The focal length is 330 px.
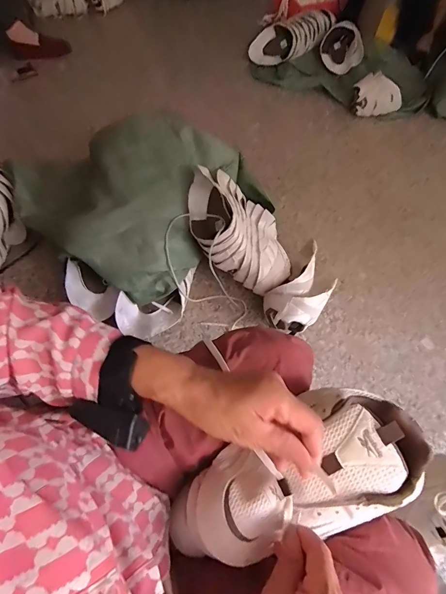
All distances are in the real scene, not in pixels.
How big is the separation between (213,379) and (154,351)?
0.188 ft

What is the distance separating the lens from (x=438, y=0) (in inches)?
55.30

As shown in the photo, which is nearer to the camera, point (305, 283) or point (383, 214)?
point (305, 283)

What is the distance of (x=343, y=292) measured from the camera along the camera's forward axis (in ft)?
3.129

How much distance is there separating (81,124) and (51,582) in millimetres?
1422

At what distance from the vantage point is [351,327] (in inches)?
35.49

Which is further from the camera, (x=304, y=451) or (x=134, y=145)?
(x=134, y=145)

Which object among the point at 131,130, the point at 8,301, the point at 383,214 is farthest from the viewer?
the point at 383,214

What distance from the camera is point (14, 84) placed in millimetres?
1131

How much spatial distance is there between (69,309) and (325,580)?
1.004ft

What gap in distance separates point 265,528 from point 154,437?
14.1 cm

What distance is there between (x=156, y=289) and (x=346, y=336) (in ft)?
1.673

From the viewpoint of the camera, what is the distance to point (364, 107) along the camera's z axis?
4.236 ft

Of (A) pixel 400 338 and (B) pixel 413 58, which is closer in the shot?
(A) pixel 400 338

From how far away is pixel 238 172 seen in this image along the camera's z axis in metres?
0.943

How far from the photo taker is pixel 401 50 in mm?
1469

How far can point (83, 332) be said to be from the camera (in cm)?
29.7

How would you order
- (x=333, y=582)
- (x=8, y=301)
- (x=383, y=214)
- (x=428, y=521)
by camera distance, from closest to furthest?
(x=333, y=582) < (x=8, y=301) < (x=428, y=521) < (x=383, y=214)

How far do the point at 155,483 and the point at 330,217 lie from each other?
952mm

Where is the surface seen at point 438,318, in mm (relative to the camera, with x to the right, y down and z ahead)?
(597, 60, 926)

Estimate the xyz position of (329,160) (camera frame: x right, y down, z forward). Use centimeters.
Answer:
(39.4, -50.7, 123.5)

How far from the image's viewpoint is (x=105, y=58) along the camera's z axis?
130.6 centimetres

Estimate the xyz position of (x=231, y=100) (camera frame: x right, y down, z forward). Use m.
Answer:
(0.036, -0.793, 1.341)
